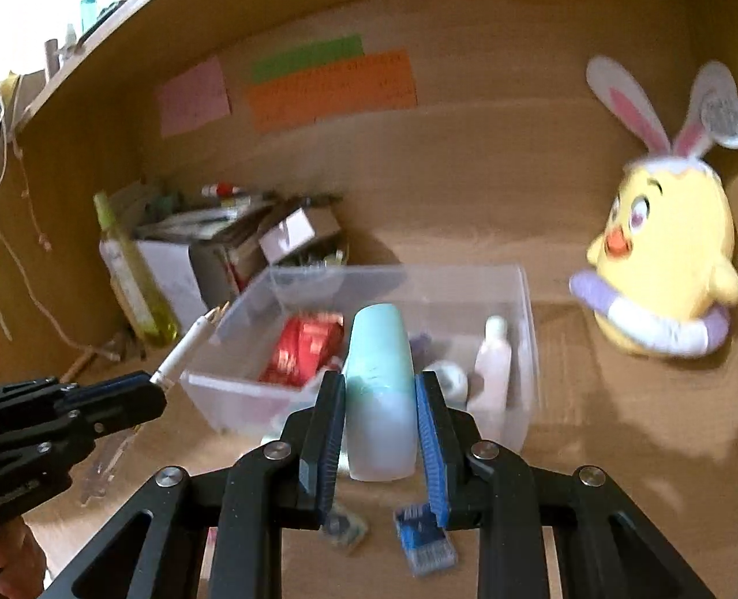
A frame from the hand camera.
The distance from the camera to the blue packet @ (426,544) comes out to 17.7cm.
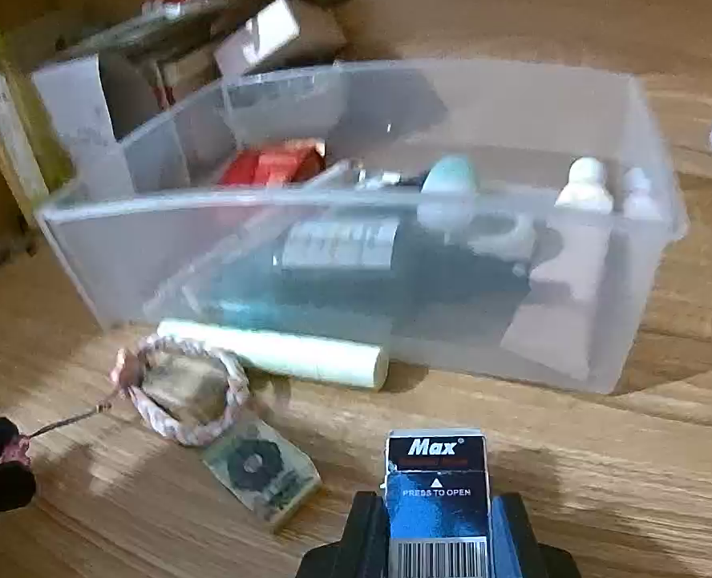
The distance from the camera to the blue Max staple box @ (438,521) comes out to 11.2cm.
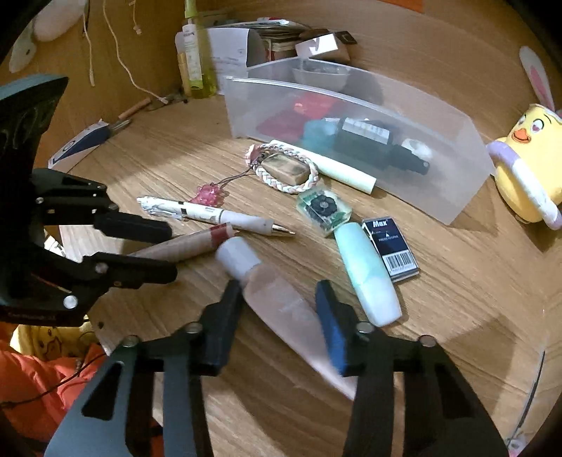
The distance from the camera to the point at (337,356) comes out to 7.0cm.
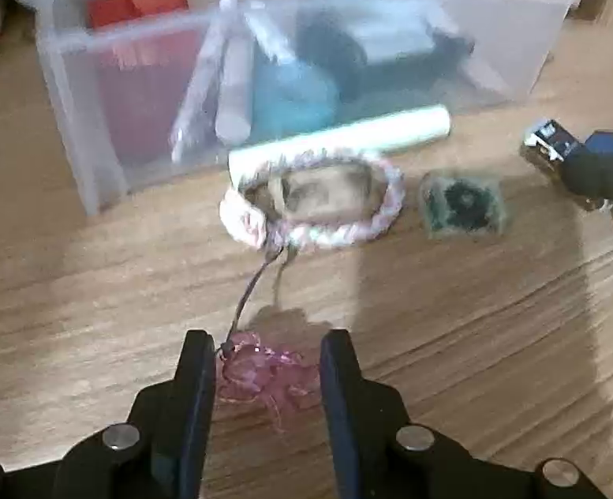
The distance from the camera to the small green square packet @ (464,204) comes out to 19.0cm.
